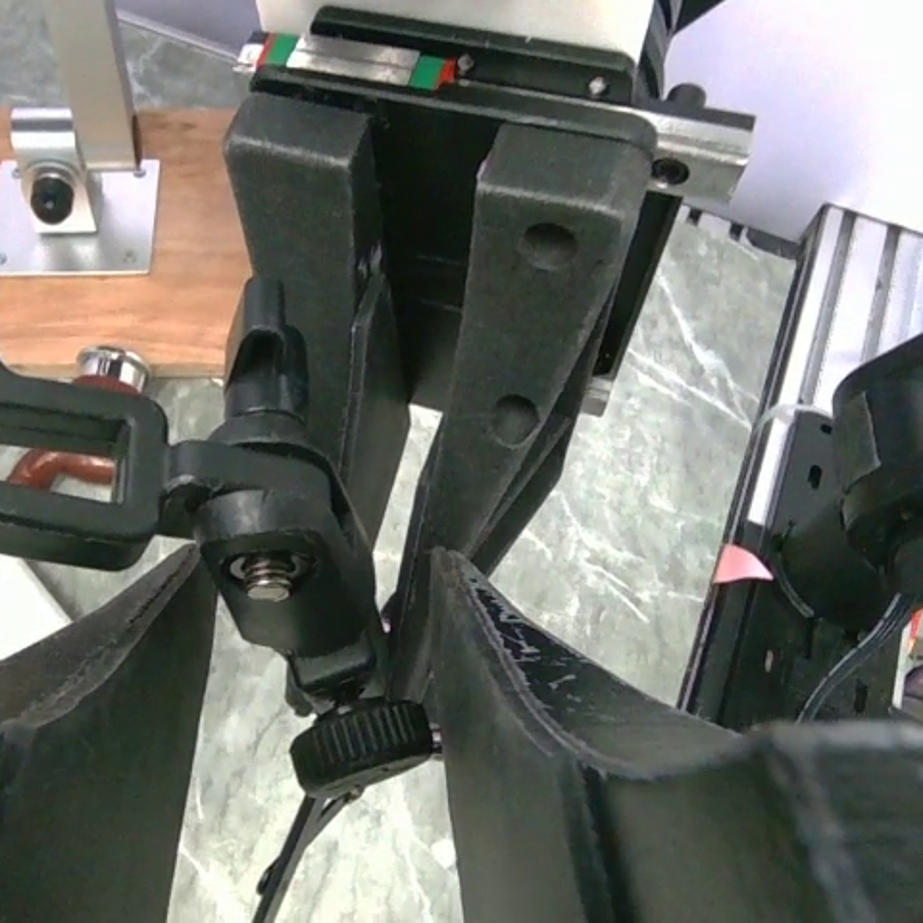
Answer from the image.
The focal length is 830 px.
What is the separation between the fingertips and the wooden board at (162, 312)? It measures 0.352 m.
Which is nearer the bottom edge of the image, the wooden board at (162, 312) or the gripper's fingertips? The gripper's fingertips are nearer the bottom of the image than the wooden board at (162, 312).
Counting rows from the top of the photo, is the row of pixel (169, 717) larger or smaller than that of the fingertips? The row number is larger for pixel (169, 717).
